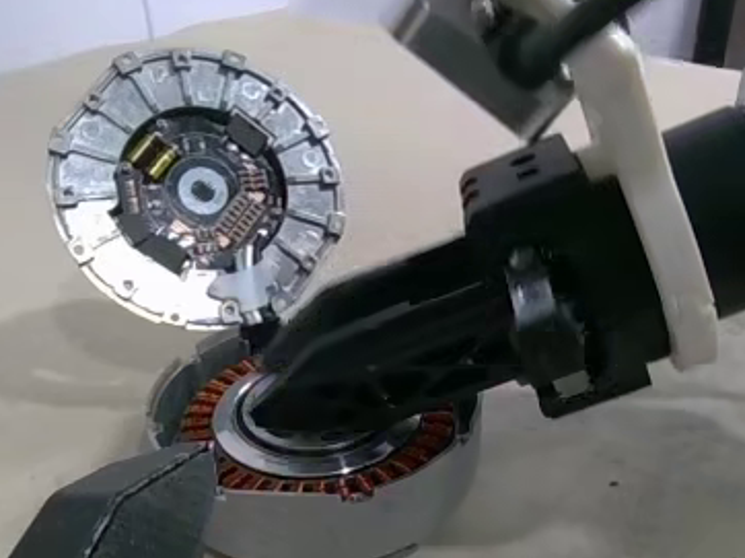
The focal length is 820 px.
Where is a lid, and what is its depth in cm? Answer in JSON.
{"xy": [194, 171], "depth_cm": 25.0}
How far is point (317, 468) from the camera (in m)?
0.20
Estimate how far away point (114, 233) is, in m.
0.24
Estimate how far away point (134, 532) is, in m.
0.08
